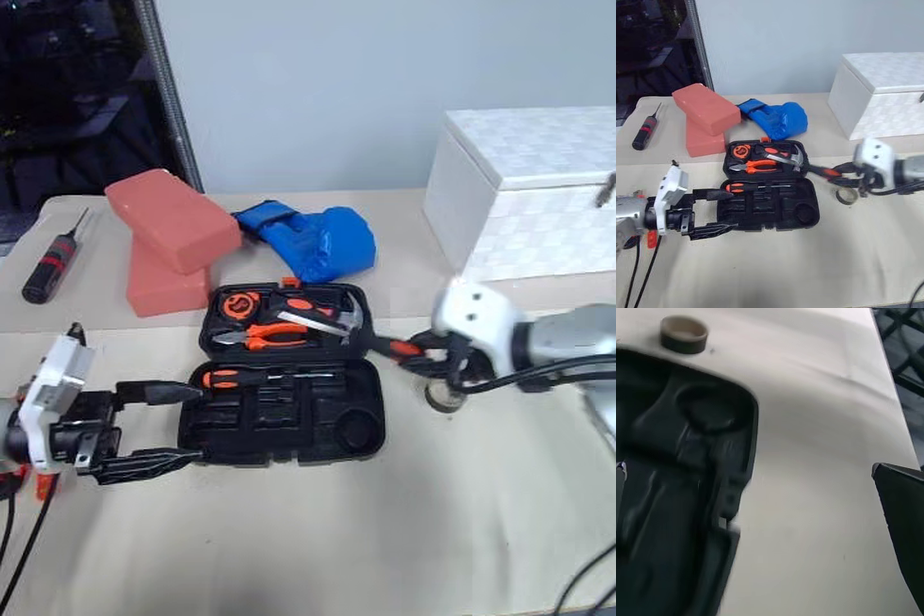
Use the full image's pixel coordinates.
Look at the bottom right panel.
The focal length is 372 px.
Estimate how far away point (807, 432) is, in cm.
30.7
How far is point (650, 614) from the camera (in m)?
0.164
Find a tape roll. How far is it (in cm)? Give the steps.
Pixel: (682, 332)
Opposite edges: (660, 331), (706, 339)
Apparent size = sqrt((706 - 660)^2 + (339 - 331)^2) = 47 px
True size ≈ 4.5 cm
Distance from the camera = focal length * true size / apparent size = 372 * 4.5 / 47 = 35.6 cm
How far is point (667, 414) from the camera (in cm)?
24.9
